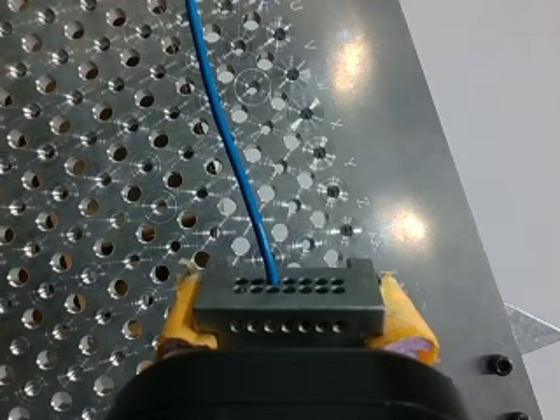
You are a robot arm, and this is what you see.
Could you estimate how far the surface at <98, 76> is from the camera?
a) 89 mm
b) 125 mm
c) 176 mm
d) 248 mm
d

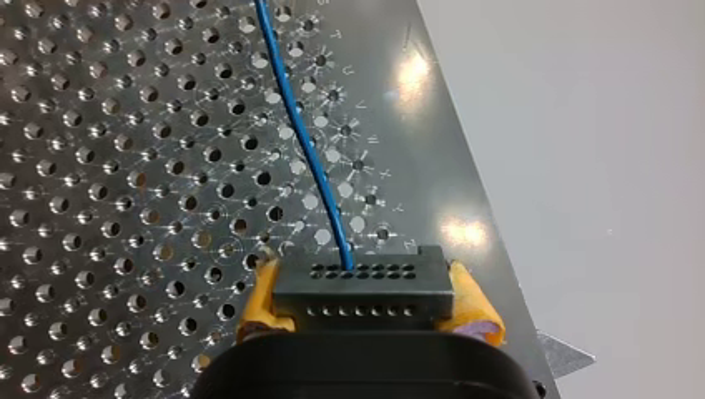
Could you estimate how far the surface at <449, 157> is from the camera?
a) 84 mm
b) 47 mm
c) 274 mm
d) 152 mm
c

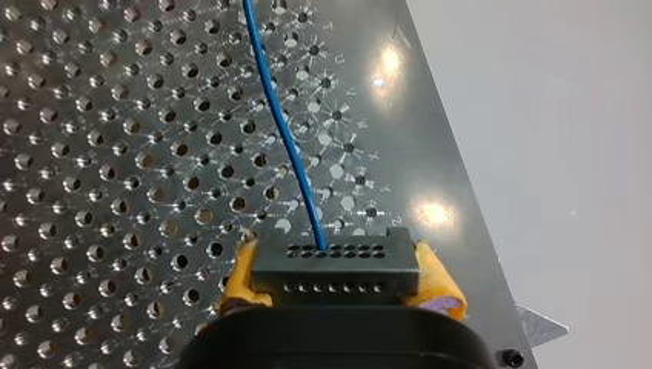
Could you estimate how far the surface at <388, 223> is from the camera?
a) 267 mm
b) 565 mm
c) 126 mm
a

